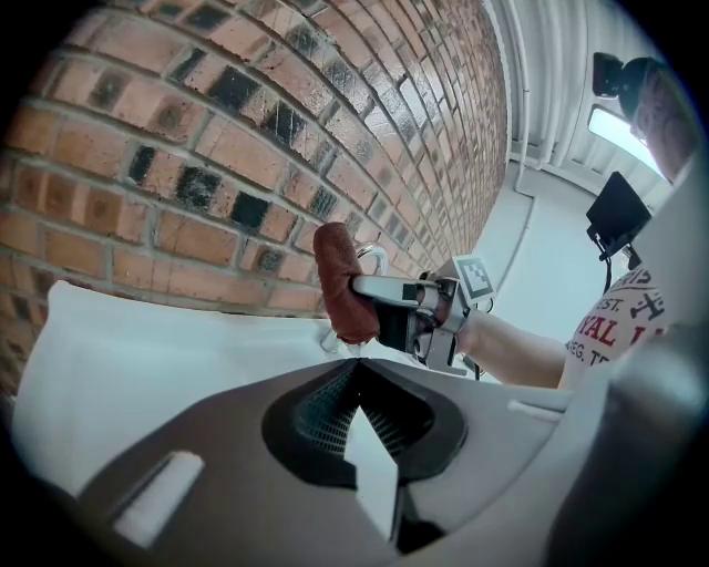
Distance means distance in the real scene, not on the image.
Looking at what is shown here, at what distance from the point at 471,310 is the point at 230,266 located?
0.32 meters

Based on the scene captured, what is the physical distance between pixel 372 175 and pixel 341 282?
0.23 m

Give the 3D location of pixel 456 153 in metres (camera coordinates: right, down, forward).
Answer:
(0.345, -0.438, 0.433)

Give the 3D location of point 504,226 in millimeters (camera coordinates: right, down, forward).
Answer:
(1326, -495, 1156)

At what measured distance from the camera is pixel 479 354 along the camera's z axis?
18.9 cm

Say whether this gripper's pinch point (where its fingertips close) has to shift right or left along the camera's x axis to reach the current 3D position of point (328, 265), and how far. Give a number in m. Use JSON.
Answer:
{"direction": "left", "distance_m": 0.041}

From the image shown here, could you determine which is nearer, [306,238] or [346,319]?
[346,319]

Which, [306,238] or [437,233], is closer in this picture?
[306,238]

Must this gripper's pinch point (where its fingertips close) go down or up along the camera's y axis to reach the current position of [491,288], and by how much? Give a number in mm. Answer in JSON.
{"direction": "up", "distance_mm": 45}

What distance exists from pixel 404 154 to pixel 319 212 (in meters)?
0.24

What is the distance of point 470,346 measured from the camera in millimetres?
191

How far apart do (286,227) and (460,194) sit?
2.346 feet

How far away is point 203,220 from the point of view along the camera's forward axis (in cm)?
15.8

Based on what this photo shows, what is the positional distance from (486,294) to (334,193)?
0.28 meters

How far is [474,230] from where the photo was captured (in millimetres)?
1077

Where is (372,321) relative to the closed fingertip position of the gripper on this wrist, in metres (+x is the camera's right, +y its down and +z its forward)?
(0.012, -0.007, 0.083)

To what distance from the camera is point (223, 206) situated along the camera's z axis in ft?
0.55

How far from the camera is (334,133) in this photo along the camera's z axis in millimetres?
202

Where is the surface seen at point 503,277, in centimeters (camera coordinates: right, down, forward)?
(126.0, -3.9, 115.2)

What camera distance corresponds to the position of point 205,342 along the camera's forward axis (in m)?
0.20

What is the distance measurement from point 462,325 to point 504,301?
148.8 cm

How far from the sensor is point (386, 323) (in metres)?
0.23

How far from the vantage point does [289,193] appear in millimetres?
216

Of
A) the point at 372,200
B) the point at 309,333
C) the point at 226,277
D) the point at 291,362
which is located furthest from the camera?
the point at 309,333

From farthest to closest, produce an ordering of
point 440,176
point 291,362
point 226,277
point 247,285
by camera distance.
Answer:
point 440,176, point 291,362, point 247,285, point 226,277

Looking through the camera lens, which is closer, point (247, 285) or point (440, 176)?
point (247, 285)

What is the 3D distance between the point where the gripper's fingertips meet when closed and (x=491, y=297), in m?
0.19
